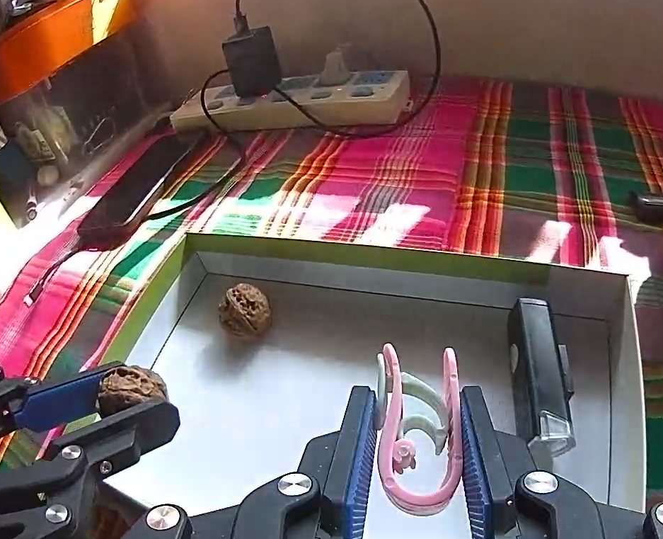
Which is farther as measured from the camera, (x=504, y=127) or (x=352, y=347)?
(x=504, y=127)

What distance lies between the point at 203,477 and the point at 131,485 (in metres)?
0.043

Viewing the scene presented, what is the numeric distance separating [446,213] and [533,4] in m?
0.267

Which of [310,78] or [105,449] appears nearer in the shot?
[105,449]

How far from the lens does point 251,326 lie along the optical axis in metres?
0.215

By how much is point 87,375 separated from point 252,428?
0.081 metres

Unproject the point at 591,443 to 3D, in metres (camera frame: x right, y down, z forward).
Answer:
(0.106, 0.073, 0.147)

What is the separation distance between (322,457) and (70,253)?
35.1cm

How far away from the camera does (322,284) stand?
240 mm

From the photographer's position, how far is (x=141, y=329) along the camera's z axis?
0.223 m

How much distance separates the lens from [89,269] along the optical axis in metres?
0.319

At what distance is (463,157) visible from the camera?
31.2cm

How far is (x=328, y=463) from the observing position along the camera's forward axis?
0.284 ft

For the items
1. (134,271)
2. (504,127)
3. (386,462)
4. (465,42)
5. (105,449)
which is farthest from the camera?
(465,42)

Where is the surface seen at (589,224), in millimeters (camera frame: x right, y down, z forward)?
(160, -30, 238)

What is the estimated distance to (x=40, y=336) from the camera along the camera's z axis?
0.281m

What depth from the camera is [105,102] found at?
1.647 ft

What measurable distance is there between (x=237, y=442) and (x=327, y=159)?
0.756ft

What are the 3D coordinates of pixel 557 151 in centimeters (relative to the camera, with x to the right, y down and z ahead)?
(17.4, -9.6, 30.0)

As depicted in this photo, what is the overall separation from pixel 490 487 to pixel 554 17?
1.439 ft

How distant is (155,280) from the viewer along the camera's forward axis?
9.08 inches

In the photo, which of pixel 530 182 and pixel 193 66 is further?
pixel 193 66

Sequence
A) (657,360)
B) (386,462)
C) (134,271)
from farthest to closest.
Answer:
(134,271), (657,360), (386,462)
